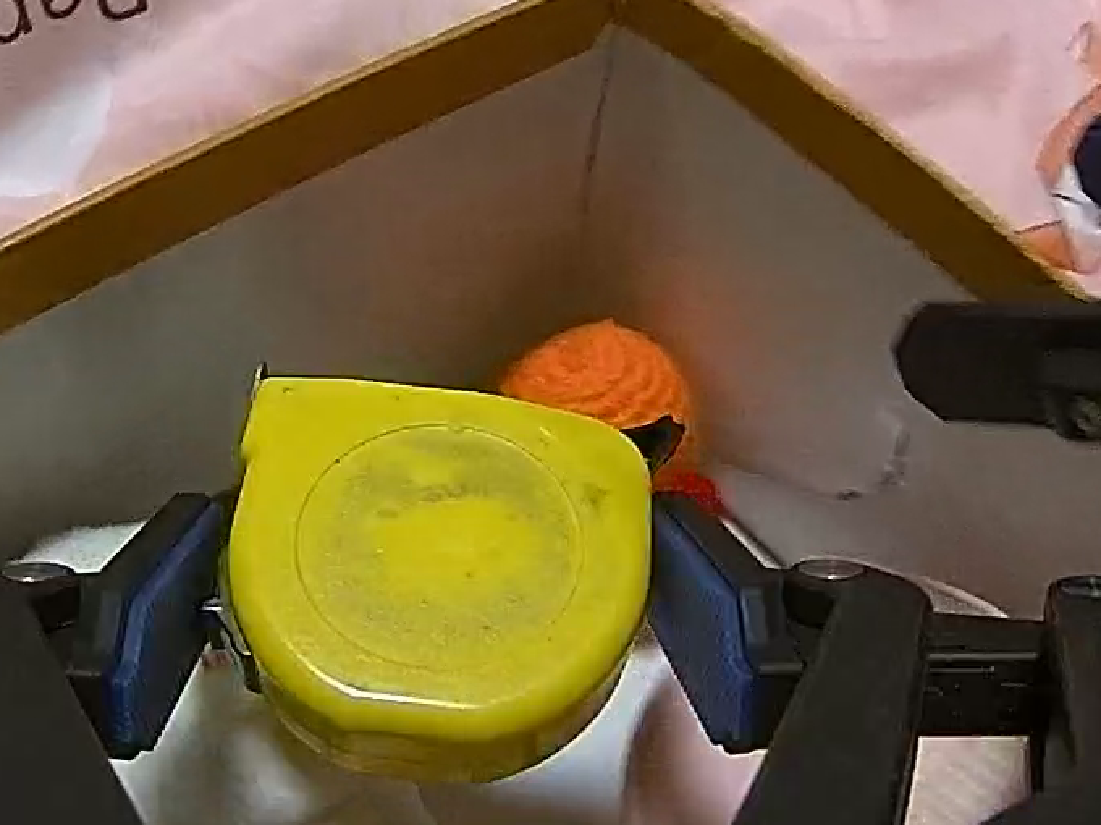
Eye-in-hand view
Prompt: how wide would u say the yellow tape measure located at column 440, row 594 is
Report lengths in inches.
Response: 1.9in

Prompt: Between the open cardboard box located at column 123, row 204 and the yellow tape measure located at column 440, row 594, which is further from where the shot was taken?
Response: The open cardboard box

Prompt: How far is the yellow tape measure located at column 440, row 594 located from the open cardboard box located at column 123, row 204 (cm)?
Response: 7.5cm

